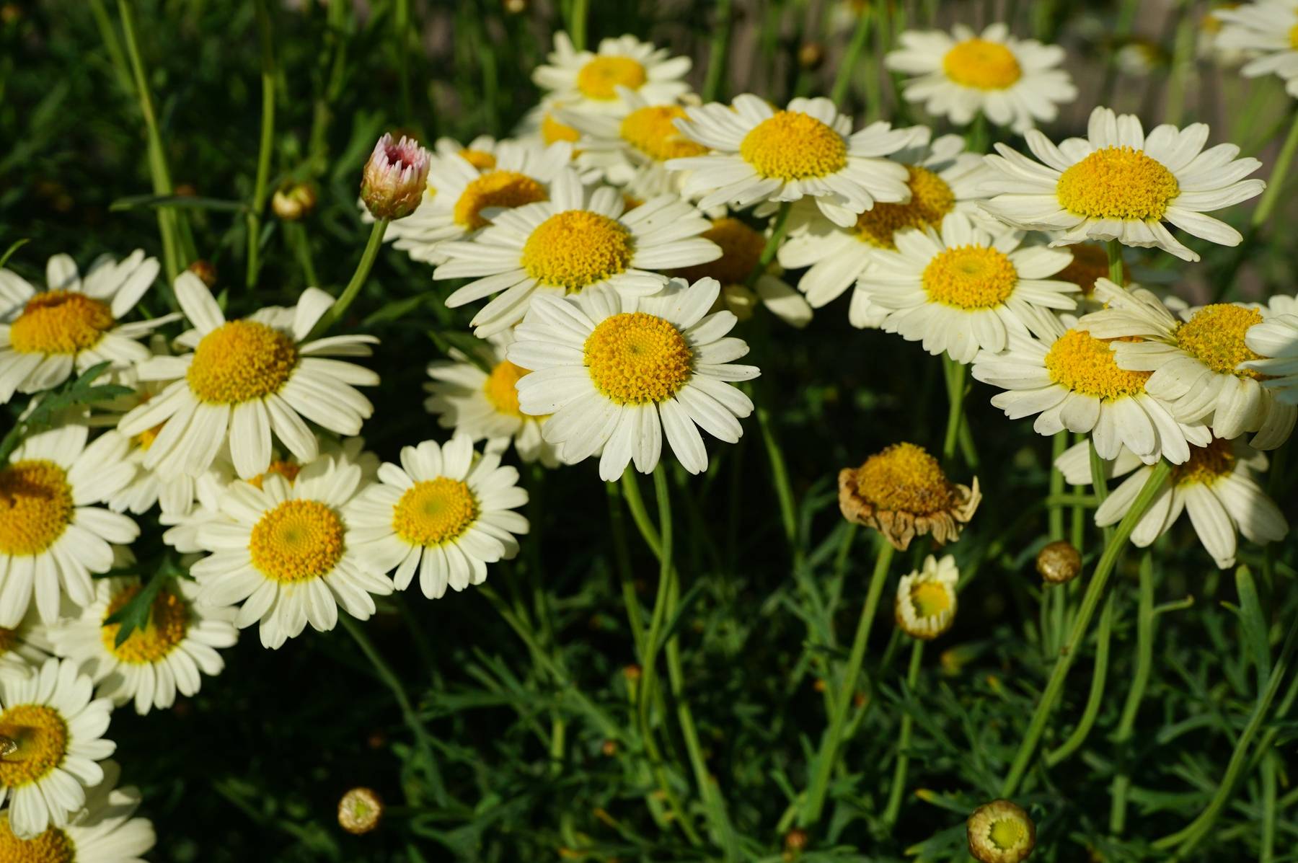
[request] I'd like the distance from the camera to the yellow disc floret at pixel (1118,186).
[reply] 0.19 m.
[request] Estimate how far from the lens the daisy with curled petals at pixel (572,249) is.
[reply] 0.20 m.
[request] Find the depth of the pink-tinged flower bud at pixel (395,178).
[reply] 0.19 m.
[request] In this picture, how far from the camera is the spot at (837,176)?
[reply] 0.21 m.
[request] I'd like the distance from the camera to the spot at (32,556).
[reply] 0.21 m.
